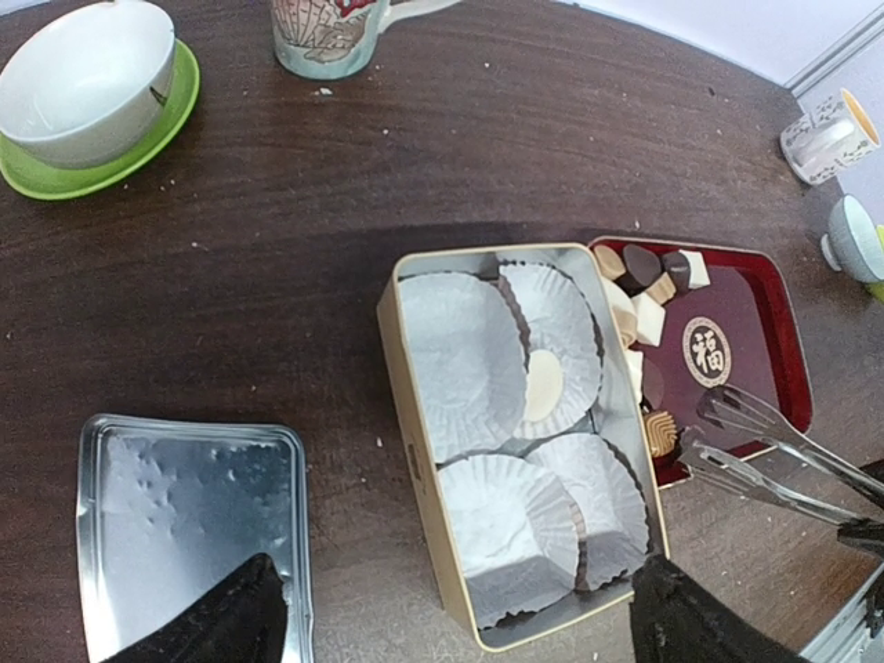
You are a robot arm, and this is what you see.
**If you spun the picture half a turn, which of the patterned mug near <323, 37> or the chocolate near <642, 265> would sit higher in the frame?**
the chocolate

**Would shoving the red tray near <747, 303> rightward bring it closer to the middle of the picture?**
no

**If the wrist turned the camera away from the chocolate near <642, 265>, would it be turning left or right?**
left

